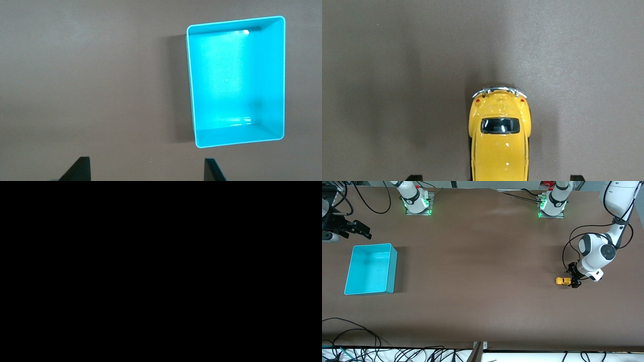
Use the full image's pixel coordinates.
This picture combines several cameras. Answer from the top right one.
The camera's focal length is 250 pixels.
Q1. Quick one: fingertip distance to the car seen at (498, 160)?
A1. 13 mm

